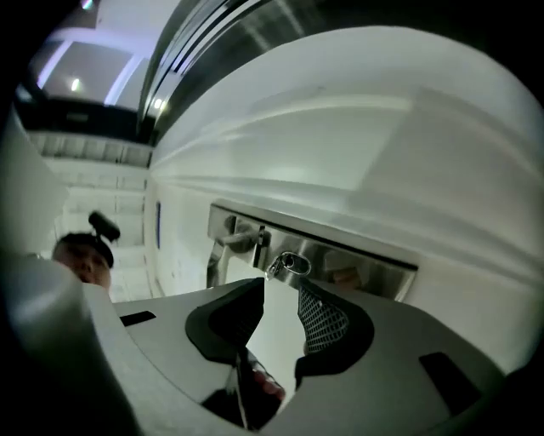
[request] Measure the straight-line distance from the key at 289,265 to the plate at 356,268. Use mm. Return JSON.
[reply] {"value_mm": 71}
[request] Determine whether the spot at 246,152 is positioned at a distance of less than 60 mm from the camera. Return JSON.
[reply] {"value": false}
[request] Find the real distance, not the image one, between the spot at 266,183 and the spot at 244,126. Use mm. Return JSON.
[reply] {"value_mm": 84}
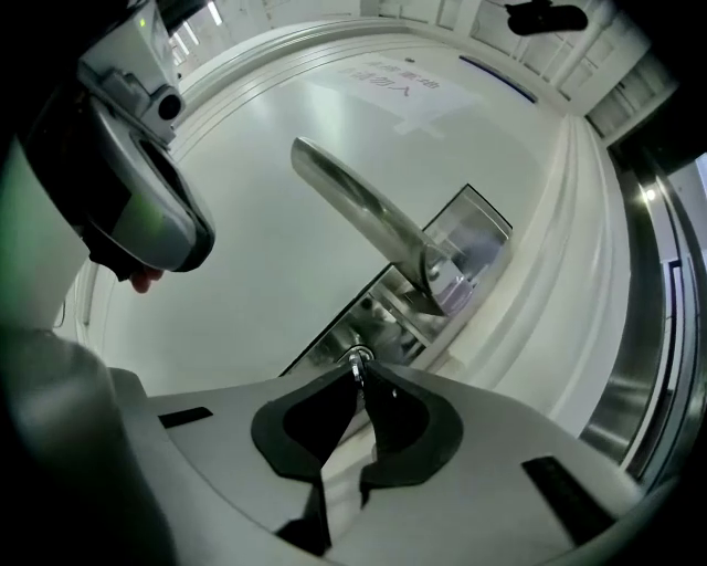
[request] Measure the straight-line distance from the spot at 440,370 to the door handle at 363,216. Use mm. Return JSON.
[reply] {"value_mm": 122}
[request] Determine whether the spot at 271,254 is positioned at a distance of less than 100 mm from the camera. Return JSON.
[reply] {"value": false}
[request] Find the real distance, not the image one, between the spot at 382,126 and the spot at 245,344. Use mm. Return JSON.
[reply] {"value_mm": 288}
